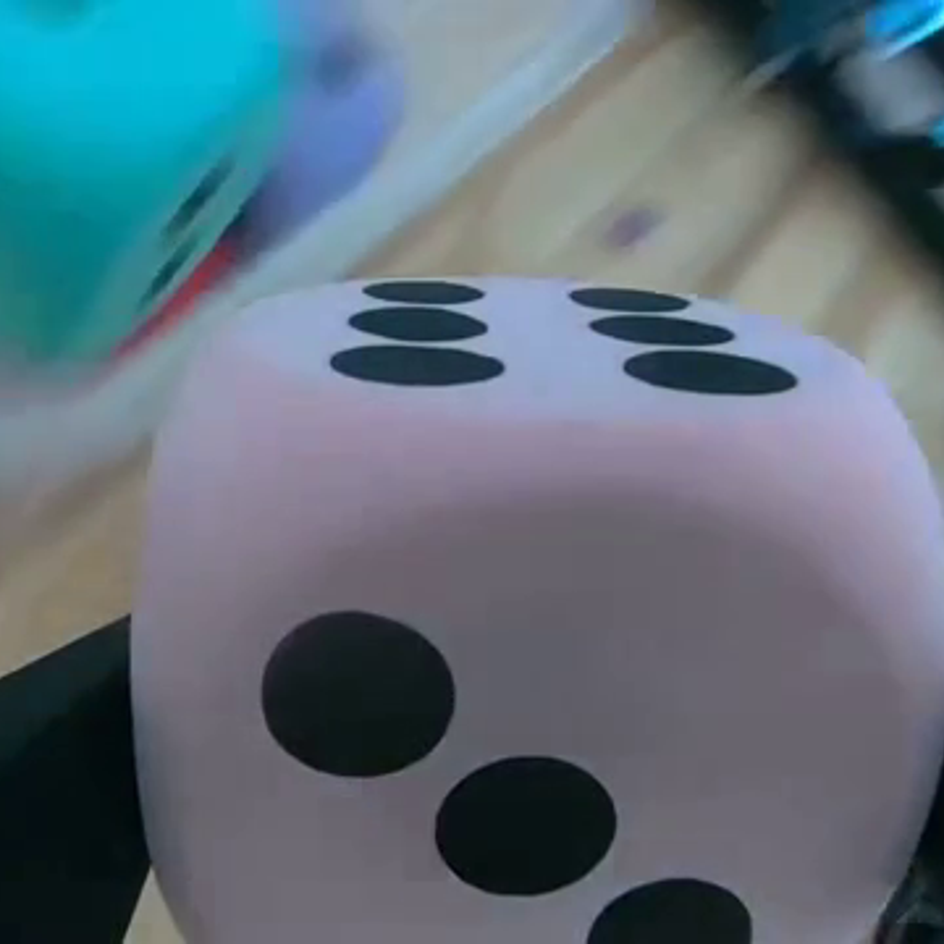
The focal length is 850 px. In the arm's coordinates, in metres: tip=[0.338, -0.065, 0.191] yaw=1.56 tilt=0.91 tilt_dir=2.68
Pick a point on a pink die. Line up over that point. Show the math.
Pink die: at (541, 628)
Where the gripper would land: (529, 628)
Offset right in the picture ≈ -0.022 m
Offset up in the picture ≈ -0.011 m
Picture right, in the arm's axes = (cos(yaw), sin(yaw)) = (cos(1.56), sin(1.56)) = (0.011, 1.000)
Picture up, in the arm's axes = (-sin(yaw), cos(yaw)) = (-1.000, 0.011)
Move = offset right × picture right + offset up × picture up = -0.022 × (0.011, 1.000) + (-0.011) × (-1.000, 0.011) = (0.011, -0.022) m
New position = tip + move = (0.338, -0.065) + (0.011, -0.022) = (0.349, -0.087) m
Length of the move = √(0.011² + (-0.022)²) = 0.025 m
Lined up before moving (within 0.02 m)? 0.025 ≥ 0.02, so no
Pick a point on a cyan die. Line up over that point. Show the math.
Cyan die: at (17, 142)
Where the gripper would land: (529, 628)
Offset right in the picture ≈ -0.075 m
Offset up in the picture ≈ 0.079 m
Picture right, in the arm's axes = (cos(yaw), sin(yaw)) = (cos(1.56), sin(1.56)) = (0.011, 1.000)
Picture up, in the arm's axes = (-sin(yaw), cos(yaw)) = (-1.000, 0.011)
Move = offset right × picture right + offset up × picture up = -0.075 × (0.011, 1.000) + 0.079 × (-1.000, 0.011) = (-0.080, -0.074) m
New position = tip + move = (0.338, -0.065) + (-0.080, -0.074) = (0.258, -0.139) m
Length of the move = √((-0.080)² + (-0.074)²) = 0.109 m
Lined up before moving (within 0.02 m)? 0.109 ≥ 0.02, so no
